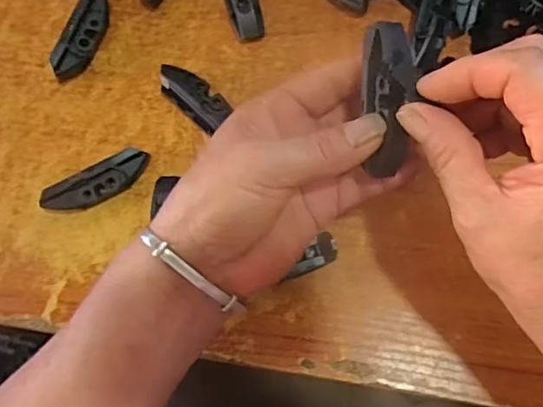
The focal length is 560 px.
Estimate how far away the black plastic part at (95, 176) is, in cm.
36.3
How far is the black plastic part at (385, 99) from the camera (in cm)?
26.1
